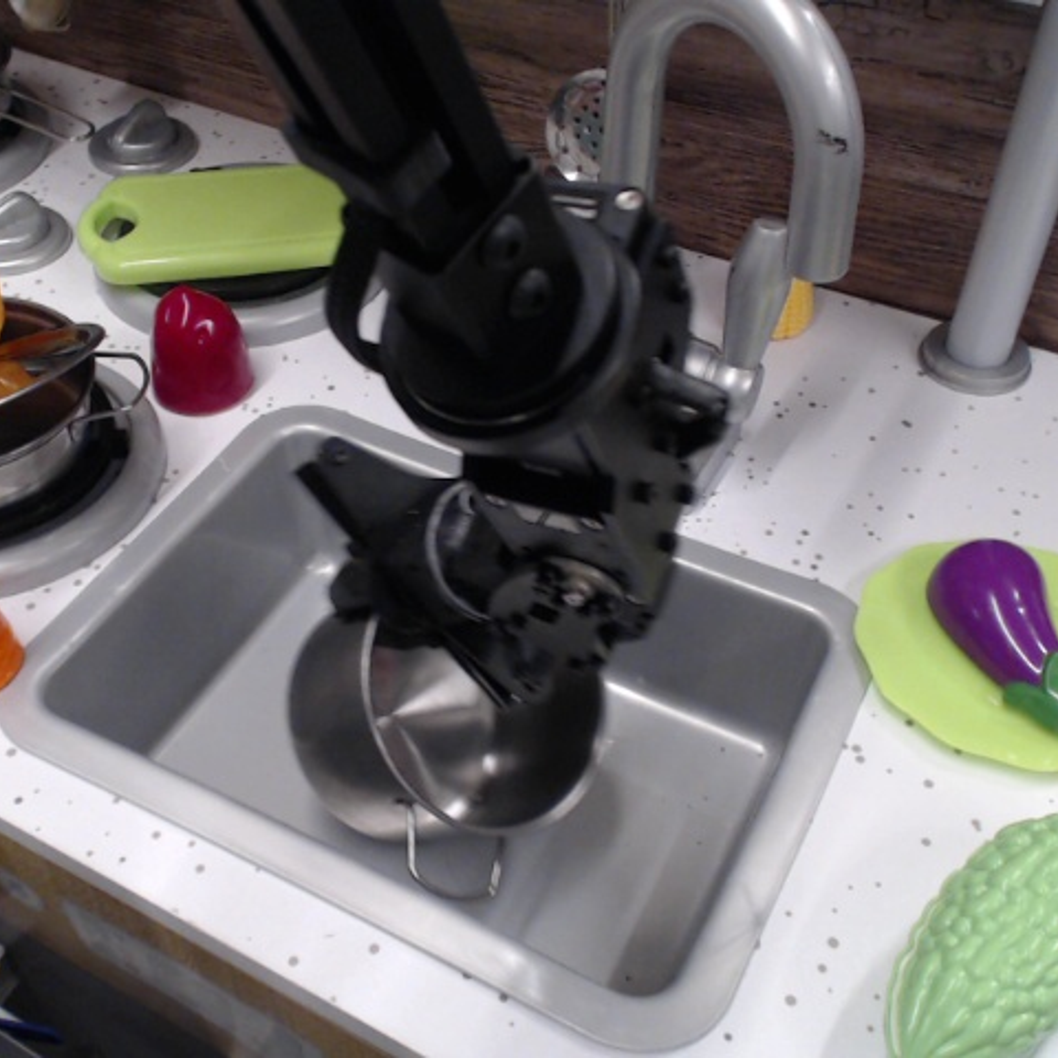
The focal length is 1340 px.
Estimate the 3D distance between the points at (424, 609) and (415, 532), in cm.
2.3
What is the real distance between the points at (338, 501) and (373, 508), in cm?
1.9
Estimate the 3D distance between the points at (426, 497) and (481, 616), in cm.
6.1
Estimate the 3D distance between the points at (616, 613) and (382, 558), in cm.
11.7
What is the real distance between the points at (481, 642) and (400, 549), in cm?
4.0
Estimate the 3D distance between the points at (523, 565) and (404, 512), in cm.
8.3
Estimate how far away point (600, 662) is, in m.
0.348
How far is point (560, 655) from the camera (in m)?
0.356
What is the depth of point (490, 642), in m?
0.411
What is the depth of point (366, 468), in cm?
40.4
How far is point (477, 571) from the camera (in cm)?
34.4
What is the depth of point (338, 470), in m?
0.401
